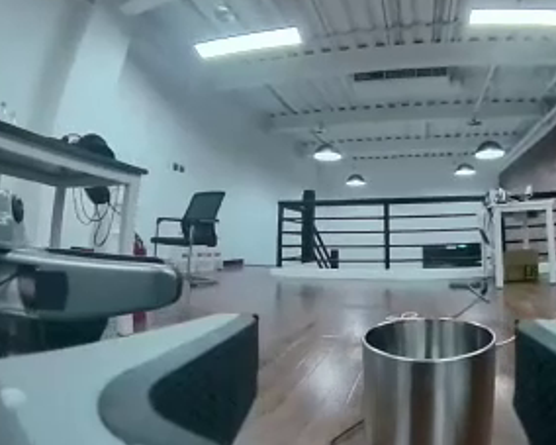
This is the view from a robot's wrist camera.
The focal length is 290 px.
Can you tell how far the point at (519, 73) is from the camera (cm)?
Measured from the camera, the point at (519, 73) is 303.4 cm away.

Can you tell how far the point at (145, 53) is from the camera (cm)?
Measured from the camera, the point at (145, 53) is 328.9 cm away.

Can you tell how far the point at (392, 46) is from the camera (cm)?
Measured from the camera, the point at (392, 46) is 315.3 cm away.

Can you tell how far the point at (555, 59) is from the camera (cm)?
Measured from the camera, the point at (555, 59) is 218.8 cm away.

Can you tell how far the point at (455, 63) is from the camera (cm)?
Measured from the camera, the point at (455, 63) is 282.7 cm away.

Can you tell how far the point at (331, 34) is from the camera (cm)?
Measured from the camera, the point at (331, 34) is 318.4 cm away.

